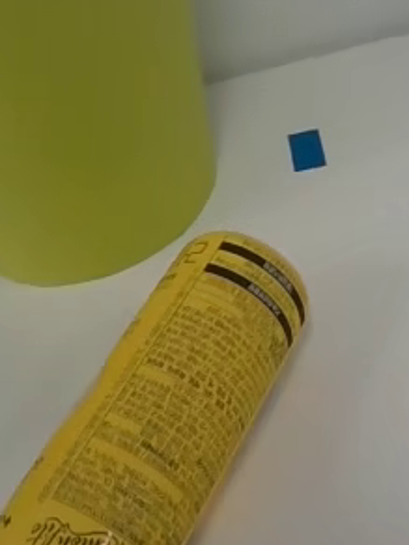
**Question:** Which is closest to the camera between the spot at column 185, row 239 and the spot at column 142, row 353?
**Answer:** spot at column 142, row 353

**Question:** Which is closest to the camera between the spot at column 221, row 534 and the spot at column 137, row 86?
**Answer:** spot at column 221, row 534

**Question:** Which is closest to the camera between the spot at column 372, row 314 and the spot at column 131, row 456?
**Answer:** spot at column 131, row 456

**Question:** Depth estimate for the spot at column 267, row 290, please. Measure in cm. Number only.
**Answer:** 29.8

